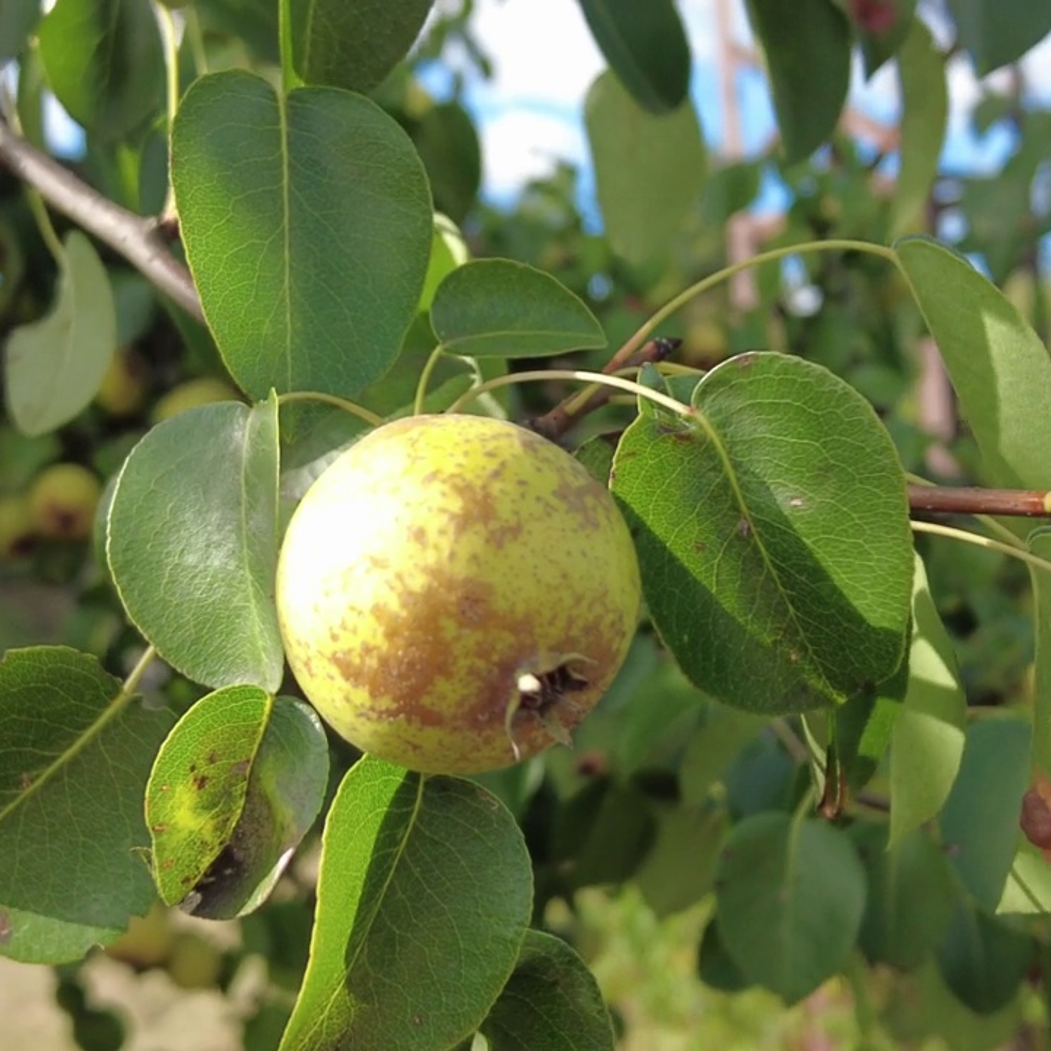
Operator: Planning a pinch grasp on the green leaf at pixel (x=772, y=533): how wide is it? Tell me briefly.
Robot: About 3.3 centimeters.
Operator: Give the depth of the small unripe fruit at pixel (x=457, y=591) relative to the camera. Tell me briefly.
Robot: It's about 19.4 centimeters away.
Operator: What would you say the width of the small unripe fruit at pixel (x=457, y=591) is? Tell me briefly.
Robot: Best guess: 4.0 centimeters.
